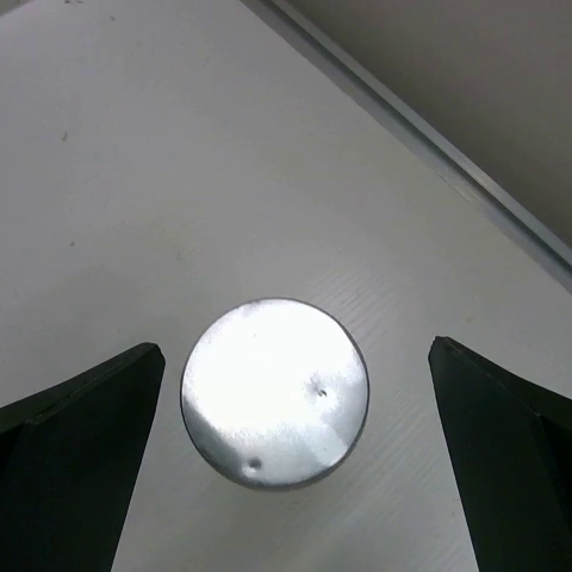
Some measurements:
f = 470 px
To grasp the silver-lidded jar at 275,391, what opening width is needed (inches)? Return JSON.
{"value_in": 2.2}
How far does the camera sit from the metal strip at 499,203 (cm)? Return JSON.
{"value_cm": 34.1}
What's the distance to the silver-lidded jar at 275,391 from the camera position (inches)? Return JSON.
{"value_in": 5.4}
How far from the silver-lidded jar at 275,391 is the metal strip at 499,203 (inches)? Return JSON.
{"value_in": 10.6}
